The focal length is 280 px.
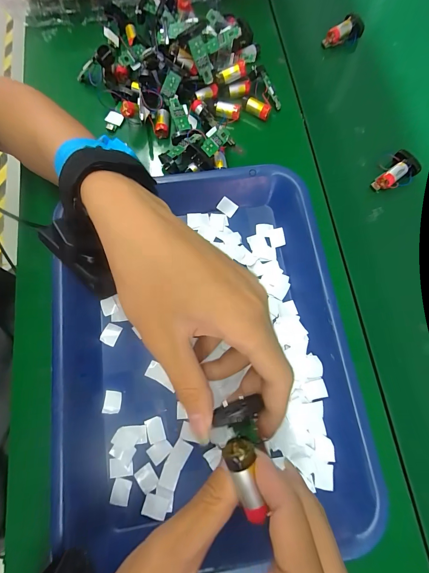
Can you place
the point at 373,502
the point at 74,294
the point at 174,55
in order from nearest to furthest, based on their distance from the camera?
the point at 373,502 < the point at 74,294 < the point at 174,55

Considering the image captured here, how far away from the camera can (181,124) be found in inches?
12.35

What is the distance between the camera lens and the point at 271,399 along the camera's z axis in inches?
6.04

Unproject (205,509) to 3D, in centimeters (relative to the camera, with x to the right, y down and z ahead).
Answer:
(-0.5, 11.1, 13.8)

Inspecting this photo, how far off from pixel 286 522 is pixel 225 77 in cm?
40.3

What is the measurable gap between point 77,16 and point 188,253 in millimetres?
442

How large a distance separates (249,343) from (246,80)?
345 mm

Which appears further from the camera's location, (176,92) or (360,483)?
(176,92)

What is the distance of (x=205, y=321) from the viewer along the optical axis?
0.14m

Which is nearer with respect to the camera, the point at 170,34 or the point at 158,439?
the point at 158,439

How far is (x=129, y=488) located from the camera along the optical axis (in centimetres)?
23.3

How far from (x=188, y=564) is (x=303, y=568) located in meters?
0.06

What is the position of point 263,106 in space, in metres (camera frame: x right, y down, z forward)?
(0.058, -0.215, 0.329)

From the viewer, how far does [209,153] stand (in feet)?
0.95

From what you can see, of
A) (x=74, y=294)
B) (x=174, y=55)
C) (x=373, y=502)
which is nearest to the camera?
(x=373, y=502)

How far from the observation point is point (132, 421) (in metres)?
0.25

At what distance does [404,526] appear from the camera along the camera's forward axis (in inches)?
10.28

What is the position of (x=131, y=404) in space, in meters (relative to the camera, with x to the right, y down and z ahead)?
(-0.076, 0.108, 0.254)

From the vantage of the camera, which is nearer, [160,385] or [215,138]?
[160,385]

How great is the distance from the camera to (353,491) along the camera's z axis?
0.23 meters

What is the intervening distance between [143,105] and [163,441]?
0.35 metres

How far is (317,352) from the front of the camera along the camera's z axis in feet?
0.83

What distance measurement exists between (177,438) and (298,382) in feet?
0.39
